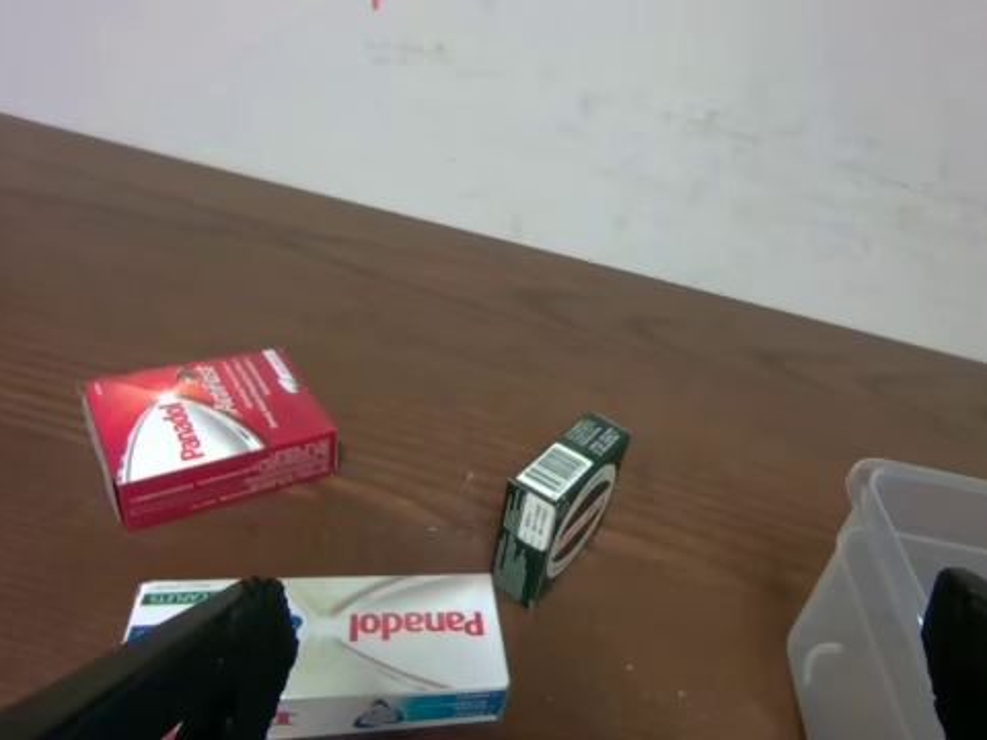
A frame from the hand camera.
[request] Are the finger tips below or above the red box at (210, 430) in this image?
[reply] below
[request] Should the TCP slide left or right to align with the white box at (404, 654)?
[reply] left
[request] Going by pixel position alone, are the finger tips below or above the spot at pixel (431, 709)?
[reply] above
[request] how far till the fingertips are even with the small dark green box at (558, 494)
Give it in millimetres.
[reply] roughly 141 millimetres
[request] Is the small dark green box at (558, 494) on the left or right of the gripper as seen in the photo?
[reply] left
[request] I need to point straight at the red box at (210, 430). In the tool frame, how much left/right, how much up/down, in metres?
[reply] 0.166 metres to the left / 0.078 metres down
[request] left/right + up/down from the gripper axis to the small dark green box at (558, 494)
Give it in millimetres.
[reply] 13 millimetres to the left / 85 millimetres down
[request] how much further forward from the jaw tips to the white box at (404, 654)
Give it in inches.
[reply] roughly 3.6 inches
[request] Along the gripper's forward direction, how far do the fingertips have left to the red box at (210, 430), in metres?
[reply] roughly 0.177 metres
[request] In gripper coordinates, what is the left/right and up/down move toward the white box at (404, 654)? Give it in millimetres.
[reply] 64 millimetres to the left / 116 millimetres down
